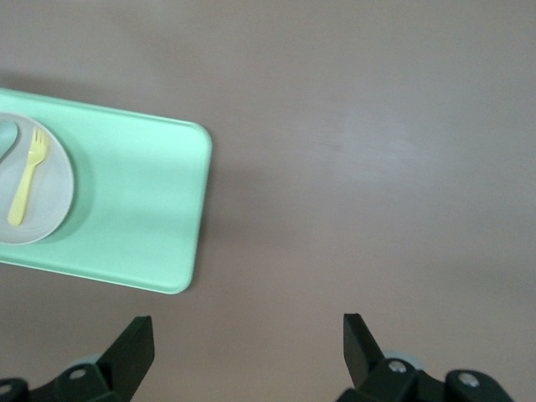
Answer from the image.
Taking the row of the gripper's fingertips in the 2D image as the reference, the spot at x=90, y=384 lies below it.
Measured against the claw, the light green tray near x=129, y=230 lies left.
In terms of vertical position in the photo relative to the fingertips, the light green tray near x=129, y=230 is further up.
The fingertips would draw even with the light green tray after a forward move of 33.5 centimeters.
